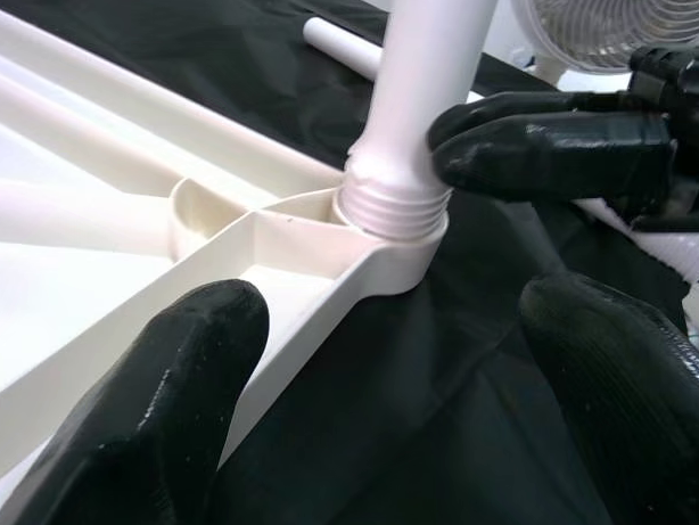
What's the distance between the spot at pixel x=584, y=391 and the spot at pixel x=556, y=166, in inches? 3.4 inches
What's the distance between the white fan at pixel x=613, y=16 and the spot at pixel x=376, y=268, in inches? 14.4 inches
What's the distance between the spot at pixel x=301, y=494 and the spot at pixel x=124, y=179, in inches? 6.7 inches
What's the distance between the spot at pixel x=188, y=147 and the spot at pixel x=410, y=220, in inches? 5.5 inches
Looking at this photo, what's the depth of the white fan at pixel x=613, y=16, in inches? 15.6 inches
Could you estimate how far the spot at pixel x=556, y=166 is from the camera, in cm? 14.0 centimeters
